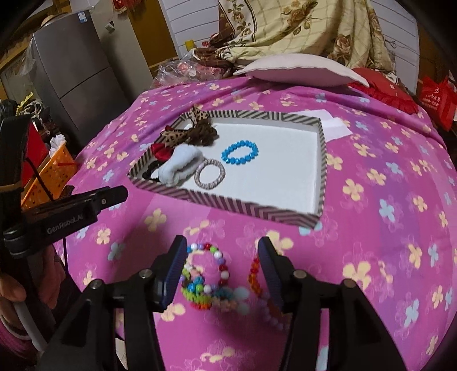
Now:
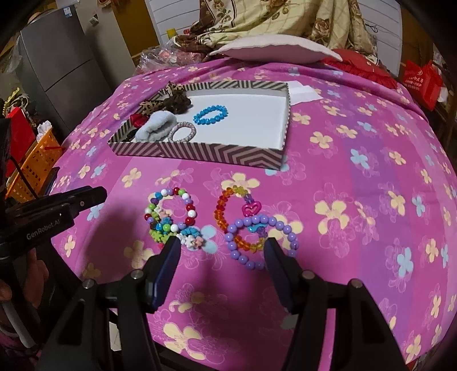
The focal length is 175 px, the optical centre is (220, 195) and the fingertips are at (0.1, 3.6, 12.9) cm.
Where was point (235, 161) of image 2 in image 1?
[269, 218]
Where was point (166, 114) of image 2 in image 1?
[192, 151]
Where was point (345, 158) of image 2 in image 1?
[374, 211]
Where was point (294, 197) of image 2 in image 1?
[324, 260]
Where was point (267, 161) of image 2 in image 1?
[303, 222]
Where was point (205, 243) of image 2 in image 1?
[238, 305]
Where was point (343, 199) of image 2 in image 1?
[368, 259]
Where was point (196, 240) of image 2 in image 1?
[230, 303]
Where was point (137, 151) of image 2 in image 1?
[161, 191]
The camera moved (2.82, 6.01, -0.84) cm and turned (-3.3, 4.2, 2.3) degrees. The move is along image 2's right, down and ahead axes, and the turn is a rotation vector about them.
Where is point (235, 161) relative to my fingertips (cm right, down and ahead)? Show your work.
Same point in image 1: (269, 218)
Lens distortion: small
With the camera's turn undone = (269, 218) rotated by (3.3, -4.2, -2.3) degrees = (256, 206)
Disparity in y = 206 - 161 = 45 px
Pixels from centre = 206 - 195 = 11 px
Depth = (focal length · move down - pixels from centre · move ahead) / disparity = (175 · 6.01 - 11 · (-0.84)) / 45 = (1051.75 - (-9.24)) / 45 = 1060.99 / 45 = 23.6 cm
Right of the camera = (x - centre x) · depth / focal length = (235 - 220) · 23.6 / 175 = 2.0 cm
Down from the camera = (y - centre y) · depth / focal length = (161 - 195) · 23.6 / 175 = -4.6 cm
From the fingertips = (right, down, depth) - fingertips = (2.0, -4.6, 23.6) - (0.1, 3.6, 12.9) = (1.9, -8.2, 10.7) cm
Between the fingers? no
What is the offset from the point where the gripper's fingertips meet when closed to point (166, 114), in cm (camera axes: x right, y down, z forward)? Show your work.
Same point in image 1: (192, 151)
Lens distortion: too large to triangulate
Estimated depth ≈ 28.8 cm
Right of the camera ≈ -10.0 cm
Down from the camera ≈ -14.9 cm
From the fingertips = (right, down, depth) - fingertips = (-10.0, -14.9, 28.8) - (0.1, 3.6, 12.9) = (-10.1, -18.5, 15.9) cm
Between the fingers? no
